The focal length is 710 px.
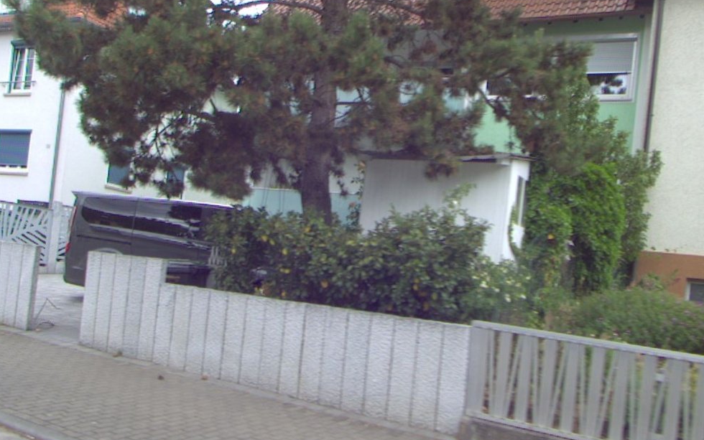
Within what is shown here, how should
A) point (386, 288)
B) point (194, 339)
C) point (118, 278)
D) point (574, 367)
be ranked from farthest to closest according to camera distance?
point (118, 278)
point (194, 339)
point (386, 288)
point (574, 367)

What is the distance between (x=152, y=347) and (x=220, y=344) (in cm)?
102

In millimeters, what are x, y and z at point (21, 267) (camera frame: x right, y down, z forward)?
(-4549, 625, 9593)

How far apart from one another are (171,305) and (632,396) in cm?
505

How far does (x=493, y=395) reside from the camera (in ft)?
20.8

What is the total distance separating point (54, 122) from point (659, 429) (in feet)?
68.7

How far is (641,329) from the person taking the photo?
7.82 metres

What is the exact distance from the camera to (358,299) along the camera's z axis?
7.73m

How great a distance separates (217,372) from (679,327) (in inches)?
201

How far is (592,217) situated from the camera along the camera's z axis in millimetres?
10347

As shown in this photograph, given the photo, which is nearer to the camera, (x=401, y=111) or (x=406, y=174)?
(x=401, y=111)

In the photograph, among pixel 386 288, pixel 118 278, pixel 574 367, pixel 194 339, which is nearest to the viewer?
pixel 574 367

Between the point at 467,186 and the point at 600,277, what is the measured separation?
155 inches

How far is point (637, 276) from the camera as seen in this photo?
14.5 metres

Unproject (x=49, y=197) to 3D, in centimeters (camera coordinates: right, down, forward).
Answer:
(-946, -66, 2204)

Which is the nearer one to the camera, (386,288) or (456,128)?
(386,288)

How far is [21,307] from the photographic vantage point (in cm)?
951

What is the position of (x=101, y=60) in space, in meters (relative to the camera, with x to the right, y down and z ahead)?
(-2.90, -1.77, 8.27)

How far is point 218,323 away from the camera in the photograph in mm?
7886

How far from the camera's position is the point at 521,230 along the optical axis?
898 cm

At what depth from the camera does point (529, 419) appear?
6.24 meters

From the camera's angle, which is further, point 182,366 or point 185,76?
point 182,366

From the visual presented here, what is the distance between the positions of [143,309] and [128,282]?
1.38ft
